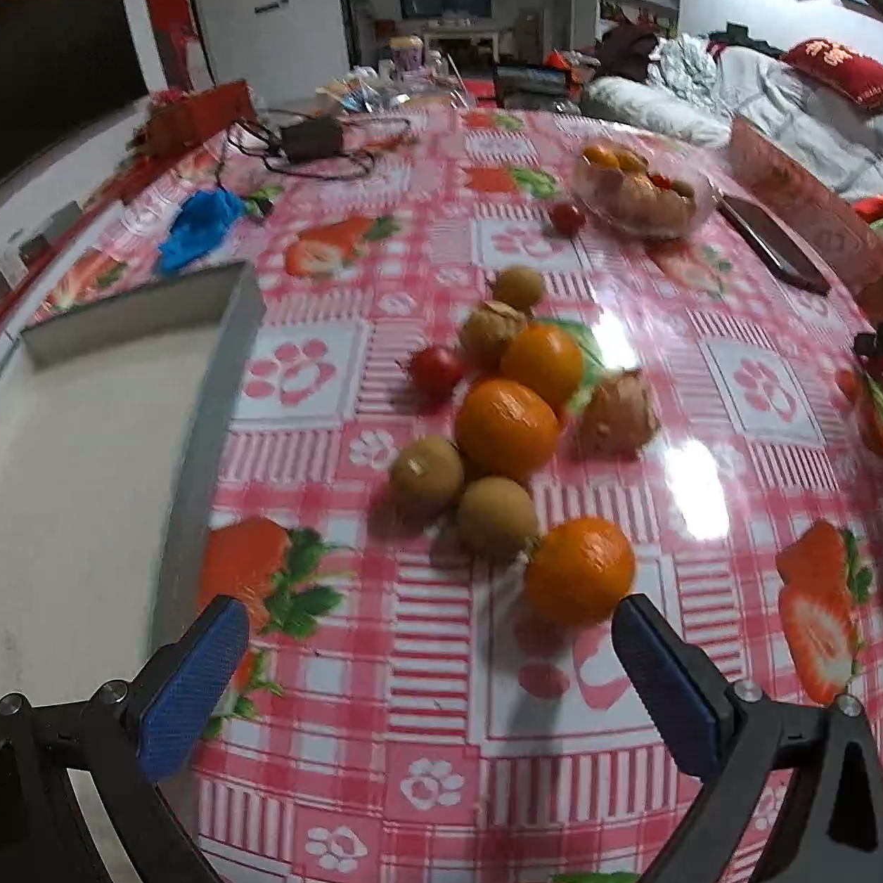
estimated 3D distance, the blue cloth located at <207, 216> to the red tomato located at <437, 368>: 28.2 centimeters
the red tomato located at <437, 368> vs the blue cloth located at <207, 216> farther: the blue cloth
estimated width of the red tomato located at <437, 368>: 2.1 centimeters
